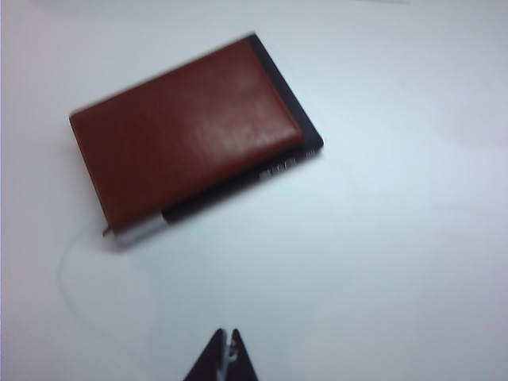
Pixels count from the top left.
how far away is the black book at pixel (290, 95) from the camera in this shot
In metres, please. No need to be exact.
Somewhere near 0.42 m.

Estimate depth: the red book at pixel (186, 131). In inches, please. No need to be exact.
The camera is 15 in from the red book at pixel (186, 131).

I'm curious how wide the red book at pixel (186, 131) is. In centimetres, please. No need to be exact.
roughly 16 cm

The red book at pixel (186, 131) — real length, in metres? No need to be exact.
I'd say 0.24 m.

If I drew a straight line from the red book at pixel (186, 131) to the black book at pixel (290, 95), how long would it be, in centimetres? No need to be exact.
Best guess: 13 cm.

